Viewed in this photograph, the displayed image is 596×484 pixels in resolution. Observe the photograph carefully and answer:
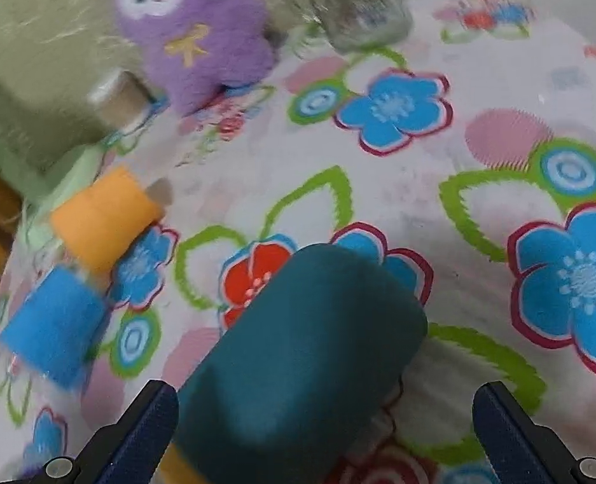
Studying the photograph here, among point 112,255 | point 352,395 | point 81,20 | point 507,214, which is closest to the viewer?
point 352,395

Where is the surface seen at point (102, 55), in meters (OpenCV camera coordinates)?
(-0.253, -0.244, 0.417)

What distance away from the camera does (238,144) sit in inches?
12.27

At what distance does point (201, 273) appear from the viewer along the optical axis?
0.803 feet

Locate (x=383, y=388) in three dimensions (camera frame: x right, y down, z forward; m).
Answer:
(0.031, 0.053, 0.132)

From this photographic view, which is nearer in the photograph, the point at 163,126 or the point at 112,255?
the point at 112,255

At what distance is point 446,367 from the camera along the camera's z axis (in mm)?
147

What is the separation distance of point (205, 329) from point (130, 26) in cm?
31.8

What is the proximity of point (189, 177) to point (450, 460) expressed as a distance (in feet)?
0.92

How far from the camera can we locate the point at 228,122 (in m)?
0.34

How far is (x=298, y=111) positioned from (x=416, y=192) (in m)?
0.14

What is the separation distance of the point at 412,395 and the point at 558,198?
122 mm

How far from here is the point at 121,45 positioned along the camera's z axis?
1.358 ft

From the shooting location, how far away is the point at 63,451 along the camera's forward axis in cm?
21.7

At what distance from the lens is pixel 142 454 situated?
86mm

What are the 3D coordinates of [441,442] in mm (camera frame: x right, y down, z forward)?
(56, 78, 131)

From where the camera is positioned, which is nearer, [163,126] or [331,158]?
[331,158]

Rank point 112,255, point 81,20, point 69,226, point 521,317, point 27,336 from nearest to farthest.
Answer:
point 521,317 → point 27,336 → point 69,226 → point 112,255 → point 81,20

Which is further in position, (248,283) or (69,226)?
(69,226)

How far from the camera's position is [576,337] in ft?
0.42

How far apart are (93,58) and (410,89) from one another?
40.1 cm

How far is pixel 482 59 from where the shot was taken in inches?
9.81

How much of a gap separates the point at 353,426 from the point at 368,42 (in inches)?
12.01
